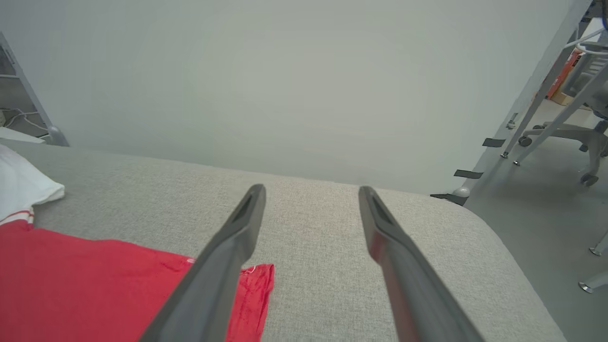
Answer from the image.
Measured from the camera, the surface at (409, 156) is 56.3 cm away.
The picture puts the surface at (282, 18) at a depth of 42.4 cm.
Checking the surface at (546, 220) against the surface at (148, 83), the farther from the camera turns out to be the surface at (546, 220).
